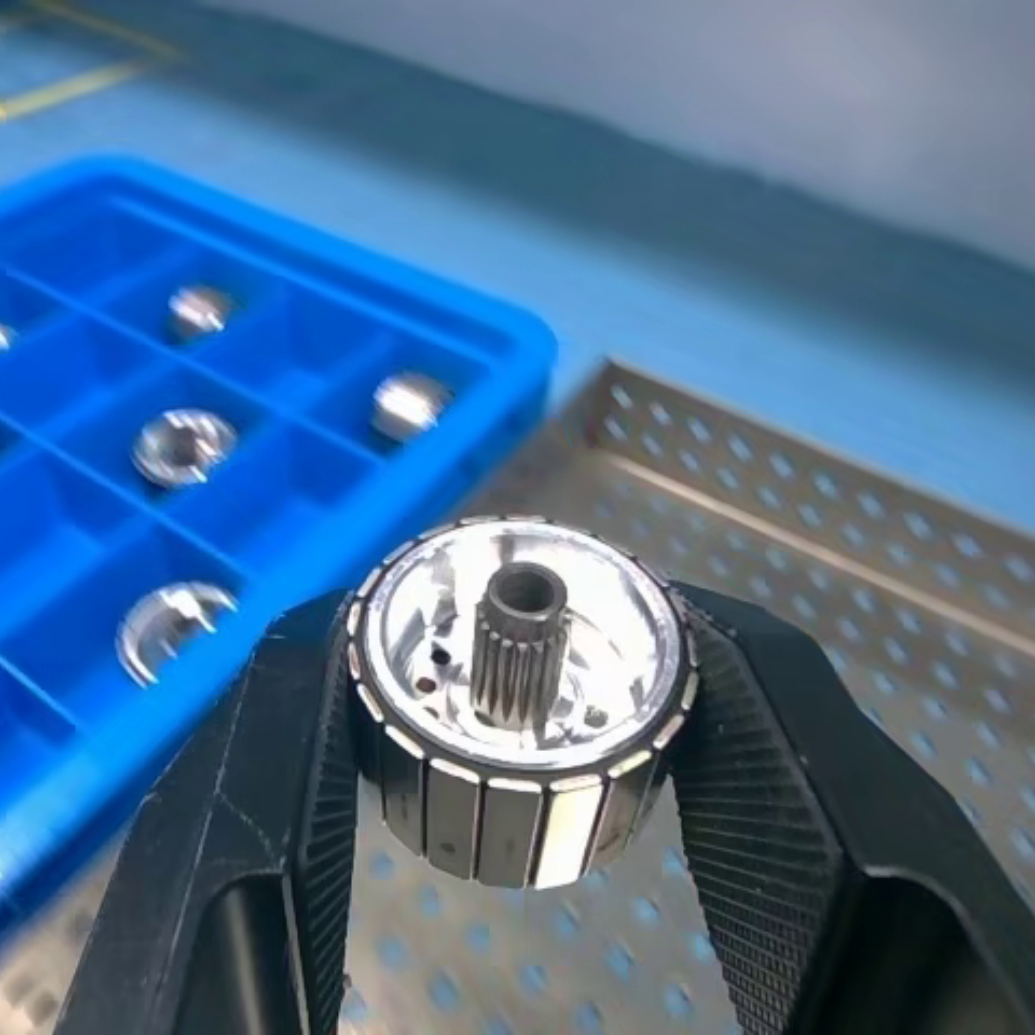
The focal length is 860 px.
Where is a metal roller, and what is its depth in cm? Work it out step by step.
Location: (516, 714)
Edge pixels: (512, 518), (534, 886)
Size in pixels = √((534 − 512)² + (886 − 518)²) = 369 px
Real size ≈ 3.7 cm
Depth = focal length × real size ÷ size in pixels = 860 × 3.7 ÷ 369 = 8.6 cm
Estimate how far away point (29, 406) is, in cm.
31.8
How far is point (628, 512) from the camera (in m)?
0.314
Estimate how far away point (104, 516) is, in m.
0.279
